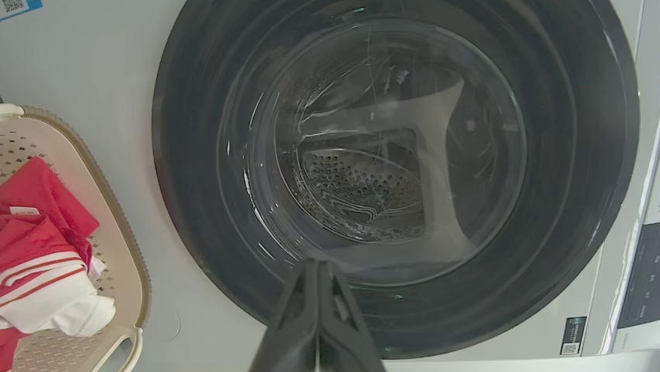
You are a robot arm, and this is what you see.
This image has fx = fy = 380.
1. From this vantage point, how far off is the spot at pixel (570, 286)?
423 mm.
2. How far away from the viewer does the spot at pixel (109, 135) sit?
451 mm.
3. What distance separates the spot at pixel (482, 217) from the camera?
431 mm.
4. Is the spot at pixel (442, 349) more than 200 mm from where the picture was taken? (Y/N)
Y.
